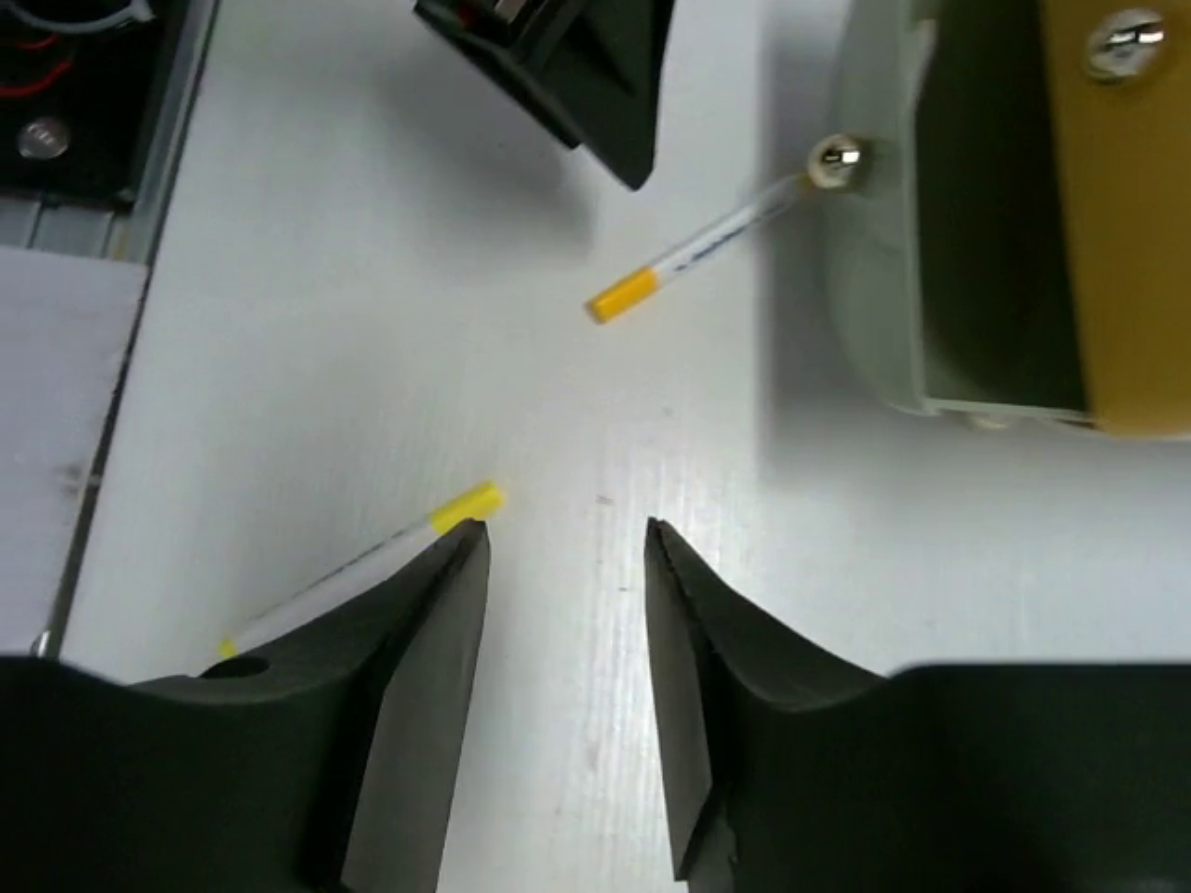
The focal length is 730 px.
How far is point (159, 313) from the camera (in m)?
0.307
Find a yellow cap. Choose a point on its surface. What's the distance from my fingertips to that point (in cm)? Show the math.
Where the fingertips would meet: at (565, 538), depth: about 14.9 cm
Yellow cap: at (477, 503), depth: about 30.0 cm
Ahead = object depth - fingertip depth = 30.0 - 14.9 = 15.1 cm
Right of the fingertips: about -4.2 cm
Down from the fingertips: about 0.2 cm
Distance = sqrt(ahead^2 + right^2 + down^2) = sqrt(15.1^2 + (-4.2)^2 + 0.2^2) = 15.7 cm
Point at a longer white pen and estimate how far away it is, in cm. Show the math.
Pixel: (345, 577)
Opposite edges: (223, 657), (499, 491)
Size in the image = sqrt((499 - 223)^2 + (657 - 491)^2) = 322 px
Physical size: about 12.4 cm
Depth = focal length * physical size / size in the image = 730 * 12.4 / 322 = 28.1 cm
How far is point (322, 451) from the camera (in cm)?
30.3
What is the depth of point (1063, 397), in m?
0.247
